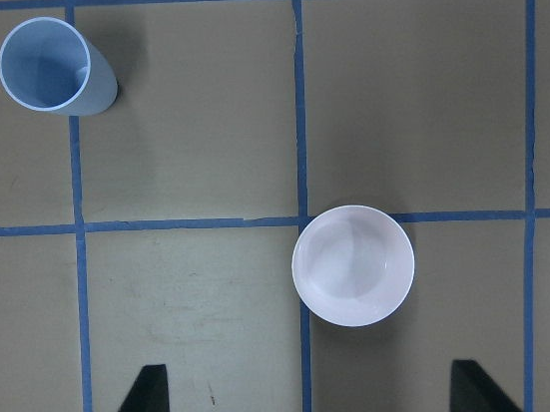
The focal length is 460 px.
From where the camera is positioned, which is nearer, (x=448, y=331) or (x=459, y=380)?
(x=459, y=380)

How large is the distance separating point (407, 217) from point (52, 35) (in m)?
0.371

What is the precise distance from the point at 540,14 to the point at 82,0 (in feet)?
1.454

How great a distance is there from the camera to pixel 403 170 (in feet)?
1.505

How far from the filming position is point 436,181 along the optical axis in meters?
0.459

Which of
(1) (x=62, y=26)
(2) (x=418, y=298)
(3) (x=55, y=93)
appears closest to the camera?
(1) (x=62, y=26)

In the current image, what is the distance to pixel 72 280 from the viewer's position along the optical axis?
47.3cm

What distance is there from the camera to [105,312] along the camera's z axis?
1.564 ft

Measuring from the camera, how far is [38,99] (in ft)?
1.342

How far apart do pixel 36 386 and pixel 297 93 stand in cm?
40.9

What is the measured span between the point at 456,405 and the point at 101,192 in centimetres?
40.3

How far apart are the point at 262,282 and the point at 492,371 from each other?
25.5 cm

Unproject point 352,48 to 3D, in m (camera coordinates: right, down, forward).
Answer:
(0.075, -0.153, 0.448)

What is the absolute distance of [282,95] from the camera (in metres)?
0.453

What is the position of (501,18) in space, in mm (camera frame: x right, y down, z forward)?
(218, -180, 443)

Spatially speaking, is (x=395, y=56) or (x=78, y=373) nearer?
(x=395, y=56)

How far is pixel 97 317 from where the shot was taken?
1.566 ft

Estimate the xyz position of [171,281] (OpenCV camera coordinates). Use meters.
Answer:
(-0.106, 0.078, 0.473)

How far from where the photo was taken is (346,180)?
18.12 inches

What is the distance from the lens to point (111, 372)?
19.01 inches

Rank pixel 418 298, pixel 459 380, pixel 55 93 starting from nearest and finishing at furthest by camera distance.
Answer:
1. pixel 459 380
2. pixel 55 93
3. pixel 418 298

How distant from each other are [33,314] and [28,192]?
0.128m
